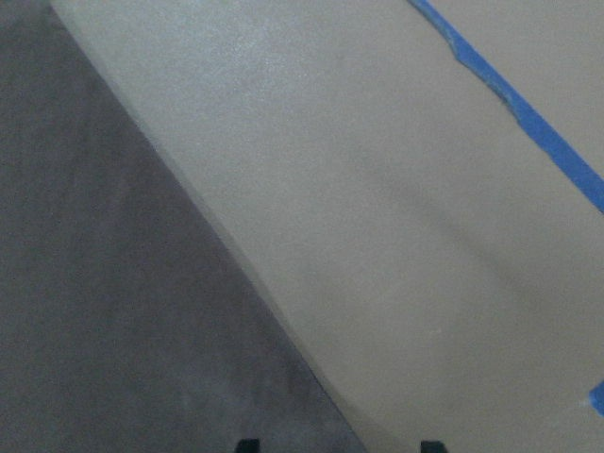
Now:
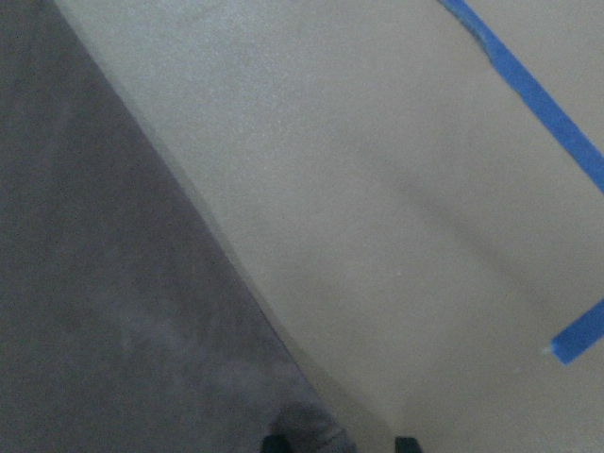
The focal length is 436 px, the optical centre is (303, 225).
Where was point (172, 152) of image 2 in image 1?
[220, 220]
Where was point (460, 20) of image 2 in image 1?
[485, 83]
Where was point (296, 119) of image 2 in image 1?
[334, 185]
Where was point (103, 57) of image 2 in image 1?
[152, 132]
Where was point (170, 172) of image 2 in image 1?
[219, 239]
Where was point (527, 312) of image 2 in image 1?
[564, 365]
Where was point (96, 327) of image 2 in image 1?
[159, 389]
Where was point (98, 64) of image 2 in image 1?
[149, 140]
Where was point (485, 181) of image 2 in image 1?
[517, 239]
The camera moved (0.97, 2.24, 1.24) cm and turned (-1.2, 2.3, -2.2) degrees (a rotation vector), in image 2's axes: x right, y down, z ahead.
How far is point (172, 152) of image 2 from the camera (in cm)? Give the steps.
Same point in image 1: (220, 220)
Lens distortion: small
With the camera's turn undone = (220, 220) rotated by (1.2, -2.3, 2.2) degrees = (202, 207)
Disparity in y = 207 - 152 = 55 px
Pixels from centre = 207 - 225 = -18 px
Depth = (focal length * move down - pixels from centre * move ahead) / disparity = (436 * 2.24 - (-18) * 1.24) / 55 = (976.64 - (-22.32)) / 55 = 998.96 / 55 = 18.2 cm
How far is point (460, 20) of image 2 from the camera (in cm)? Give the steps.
Same point in image 1: (485, 83)
Lens distortion: small
With the camera's turn undone = (485, 83) rotated by (1.2, -2.3, 2.2) degrees = (471, 82)
Disparity in y = 82 - 20 = 62 px
Pixels from centre = 82 - 225 = -143 px
Depth = (focal length * move down - pixels from centre * move ahead) / disparity = (436 * 2.24 - (-143) * 1.24) / 62 = (976.64 - (-177.32)) / 62 = 1153.96 / 62 = 18.6 cm
